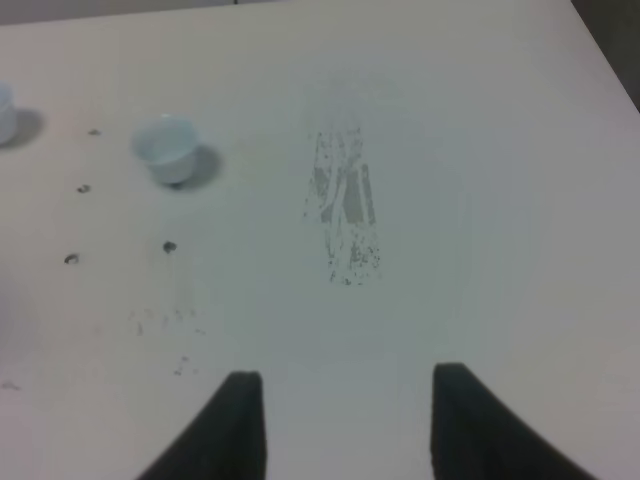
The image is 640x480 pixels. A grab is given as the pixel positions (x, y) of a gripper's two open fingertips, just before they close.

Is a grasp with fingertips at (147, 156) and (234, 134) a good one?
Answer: No

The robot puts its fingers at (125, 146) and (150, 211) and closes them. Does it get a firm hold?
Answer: No

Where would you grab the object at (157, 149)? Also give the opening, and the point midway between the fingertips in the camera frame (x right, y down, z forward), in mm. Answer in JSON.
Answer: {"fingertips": [[125, 176], [215, 152]], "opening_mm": 76, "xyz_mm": [-127, -65, 513]}

